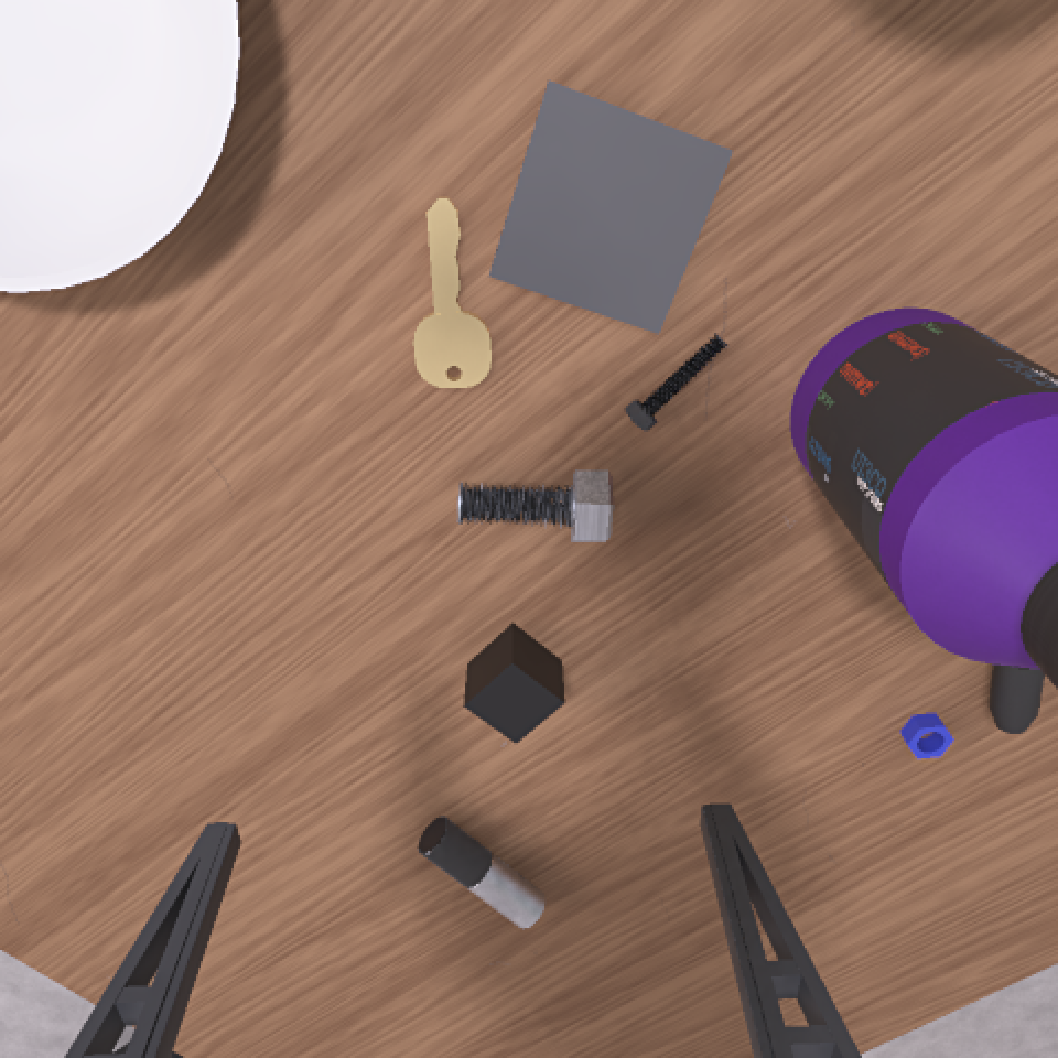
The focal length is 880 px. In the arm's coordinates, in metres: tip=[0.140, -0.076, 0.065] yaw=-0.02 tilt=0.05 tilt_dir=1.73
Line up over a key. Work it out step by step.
Key: pixel (448, 320)
Spot straight below the gripper: (496, 456)
Error right in the picture ≈ -0.011 m
Error up in the picture ≈ 0.038 m
Picture right, in the arm's axes = (cos(yaw), sin(yaw)) = (cos(-0.02), sin(-0.02)) = (1.000, -0.020)
Picture up, in the arm's axes = (-sin(yaw), cos(yaw)) = (0.020, 1.000)
Move = error right · picture right + error up · picture up = -0.011 · (1.000, -0.020) + 0.038 · (0.020, 1.000) = (-0.010, 0.038) m
Goal = tip + move = (0.140, -0.076) + (-0.010, 0.038) = (0.130, -0.038) m
Length of the move = √((-0.010)² + 0.038²) = 0.039 m
Lined up before the move (within 0.02 m)? 0.039 ≥ 0.02, so no
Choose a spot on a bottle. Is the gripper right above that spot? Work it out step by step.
Bottle: pixel (1021, 516)
Spot straight below the gripper: (496, 456)
Error right in the picture ≈ 0.093 m
Error up in the picture ≈ 0.024 m (measured parallel to the ground, though from here the point appears below the landing spot)
Picture right, in the arm's axes = (cos(yaw), sin(yaw)) = (cos(-0.02), sin(-0.02)) = (1.000, -0.020)
Picture up, in the arm's axes = (-sin(yaw), cos(yaw)) = (0.020, 1.000)
Move = error right · picture right + error up · picture up = 0.093 · (1.000, -0.020) + 0.024 · (0.020, 1.000) = (0.093, 0.022) m
Goal = tip + move = (0.140, -0.076) + (0.093, 0.022) = (0.233, -0.054) m
Length of the move = √(0.093² + 0.022²) = 0.096 m
Lined up (within 0.02 m)? 0.096 ≥ 0.02, so no
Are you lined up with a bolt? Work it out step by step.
Bolt: pixel (563, 505)
Spot straight below the gripper: (496, 456)
Error right in the picture ≈ 0.017 m
Error up in the picture ≈ -0.010 m
Picture right, in the arm's axes = (cos(yaw), sin(yaw)) = (cos(-0.02), sin(-0.02)) = (1.000, -0.020)
Picture up, in the arm's axes = (-sin(yaw), cos(yaw)) = (0.020, 1.000)
Move = error right · picture right + error up · picture up = 0.017 · (1.000, -0.020) + (-0.010) · (0.020, 1.000) = (0.017, -0.010) m
Goal = tip + move = (0.140, -0.076) + (0.017, -0.010) = (0.157, -0.086) m
Length of the move = √(0.017² + (-0.010)²) = 0.01972 m
Lined up (within 0.02 m)? 0.01972 < 0.02, so yes
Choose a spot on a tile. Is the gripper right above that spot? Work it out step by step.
Tile: pixel (607, 208)
Spot straight below the gripper: (496, 456)
Error right in the picture ≈ 0.029 m
Error up in the picture ≈ 0.064 m
Picture right, in the arm's axes = (cos(yaw), sin(yaw)) = (cos(-0.02), sin(-0.02)) = (1.000, -0.020)
Picture up, in the arm's axes = (-sin(yaw), cos(yaw)) = (0.020, 1.000)
Move = error right · picture right + error up · picture up = 0.029 · (1.000, -0.020) + 0.064 · (0.020, 1.000) = (0.030, 0.063) m
Goal = tip + move = (0.140, -0.076) + (0.030, 0.063) = (0.170, -0.013) m
Length of the move = √(0.030² + 0.063²) = 0.070 m
Lined up (within 0.02 m)? 0.070 ≥ 0.02, so no
